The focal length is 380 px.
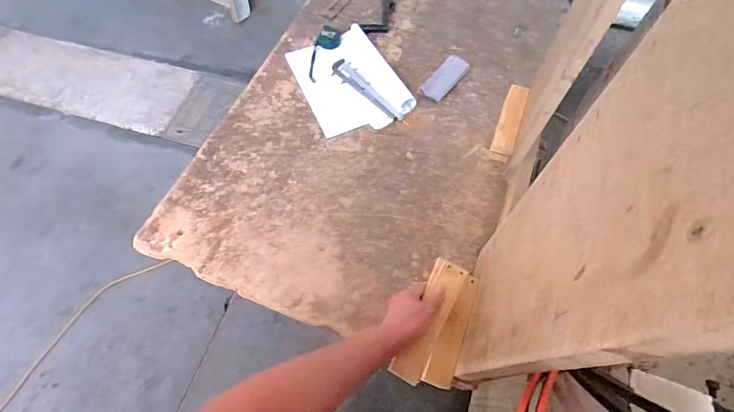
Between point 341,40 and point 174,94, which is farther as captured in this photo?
point 174,94

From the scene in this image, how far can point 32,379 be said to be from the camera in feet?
4.008

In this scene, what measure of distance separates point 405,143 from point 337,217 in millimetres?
238

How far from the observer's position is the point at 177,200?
2.695 ft

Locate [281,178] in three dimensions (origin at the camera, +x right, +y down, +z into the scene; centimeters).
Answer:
(-19.2, -6.1, 85.7)

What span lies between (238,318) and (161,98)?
1266mm

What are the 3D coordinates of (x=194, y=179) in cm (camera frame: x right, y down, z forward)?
(-38.3, -5.9, 84.5)

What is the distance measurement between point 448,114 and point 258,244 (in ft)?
1.733

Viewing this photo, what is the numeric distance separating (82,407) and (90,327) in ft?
0.815

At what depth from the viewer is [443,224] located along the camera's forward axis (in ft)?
2.593

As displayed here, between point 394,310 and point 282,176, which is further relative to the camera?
point 282,176

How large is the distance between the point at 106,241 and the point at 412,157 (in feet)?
4.438

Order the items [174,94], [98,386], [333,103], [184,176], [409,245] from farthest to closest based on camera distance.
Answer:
[174,94]
[98,386]
[333,103]
[184,176]
[409,245]

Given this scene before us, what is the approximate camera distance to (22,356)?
128.7 cm

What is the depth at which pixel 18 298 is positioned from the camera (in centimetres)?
142.5

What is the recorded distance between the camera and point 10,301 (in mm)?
1416

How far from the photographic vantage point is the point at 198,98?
187.7 cm

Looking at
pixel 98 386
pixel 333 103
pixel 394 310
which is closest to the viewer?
pixel 394 310

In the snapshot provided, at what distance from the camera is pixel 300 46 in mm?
1028

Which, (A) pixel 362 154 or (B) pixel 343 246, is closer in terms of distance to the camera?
(B) pixel 343 246

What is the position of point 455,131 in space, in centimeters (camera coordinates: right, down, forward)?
(20.6, -17.5, 89.0)

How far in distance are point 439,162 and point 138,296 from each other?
121.3 cm

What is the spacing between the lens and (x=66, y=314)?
1.442m
